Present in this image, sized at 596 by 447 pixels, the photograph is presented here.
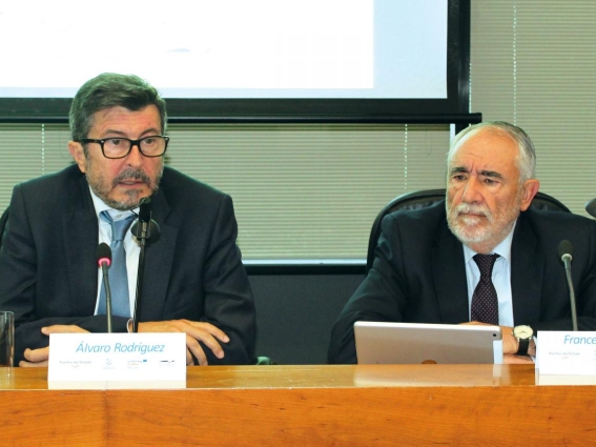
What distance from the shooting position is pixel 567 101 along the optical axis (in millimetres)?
7794

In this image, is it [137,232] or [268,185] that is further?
[268,185]

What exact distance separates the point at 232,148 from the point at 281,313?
732 mm

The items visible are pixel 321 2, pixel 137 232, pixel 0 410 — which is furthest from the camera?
pixel 321 2

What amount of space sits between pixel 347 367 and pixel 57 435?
0.79 m

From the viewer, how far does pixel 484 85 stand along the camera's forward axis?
7.80 m

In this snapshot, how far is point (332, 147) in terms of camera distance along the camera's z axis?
7718mm

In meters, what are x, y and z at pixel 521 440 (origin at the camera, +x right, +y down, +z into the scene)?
(0.39, 0.37, 3.10)

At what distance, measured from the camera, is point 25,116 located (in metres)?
7.25

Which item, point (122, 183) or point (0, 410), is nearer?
point (0, 410)

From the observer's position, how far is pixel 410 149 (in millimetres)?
7777

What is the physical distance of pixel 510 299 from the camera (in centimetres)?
547

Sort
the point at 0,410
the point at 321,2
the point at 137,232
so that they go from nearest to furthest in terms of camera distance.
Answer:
the point at 0,410 < the point at 137,232 < the point at 321,2

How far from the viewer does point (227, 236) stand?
5.64 meters

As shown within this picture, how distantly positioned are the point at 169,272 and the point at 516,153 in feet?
3.70

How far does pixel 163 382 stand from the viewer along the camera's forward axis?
324 cm

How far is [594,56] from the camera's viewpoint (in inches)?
306

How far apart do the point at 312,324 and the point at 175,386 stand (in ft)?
15.0

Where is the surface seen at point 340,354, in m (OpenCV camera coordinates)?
(0.12, 0.37, 5.04)

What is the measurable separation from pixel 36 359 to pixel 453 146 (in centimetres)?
163

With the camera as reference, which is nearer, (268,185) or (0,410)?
(0,410)

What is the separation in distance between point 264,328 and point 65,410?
15.3ft

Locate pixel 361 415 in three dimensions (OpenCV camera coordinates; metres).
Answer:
(0.11, 0.33, 3.08)
